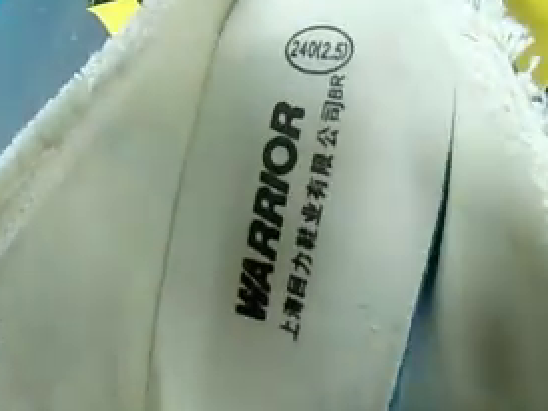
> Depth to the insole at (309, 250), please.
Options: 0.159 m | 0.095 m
0.095 m
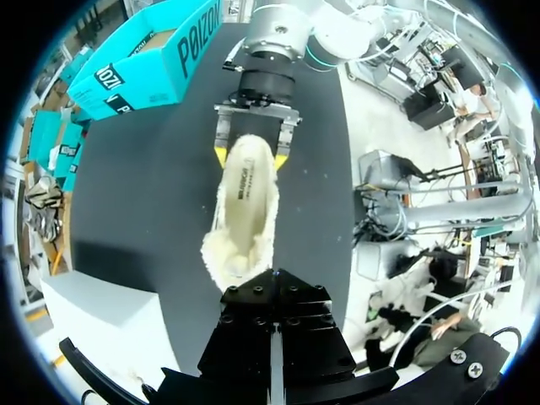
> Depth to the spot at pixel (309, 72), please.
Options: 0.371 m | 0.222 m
0.371 m
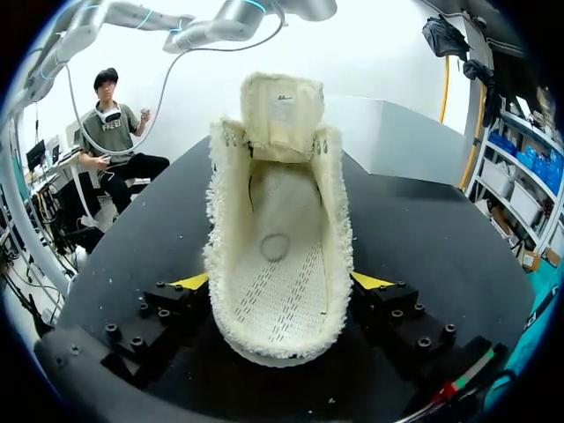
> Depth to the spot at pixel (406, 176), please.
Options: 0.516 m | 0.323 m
0.323 m
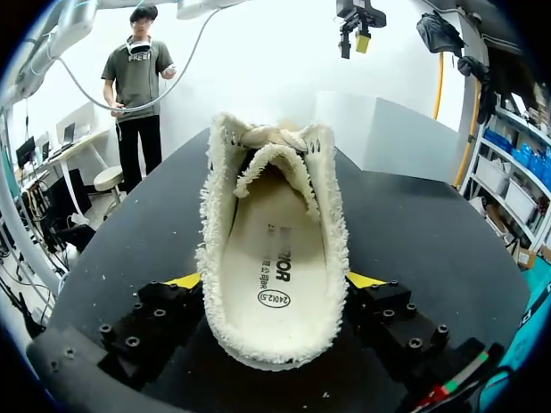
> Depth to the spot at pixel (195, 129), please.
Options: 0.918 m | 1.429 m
1.429 m
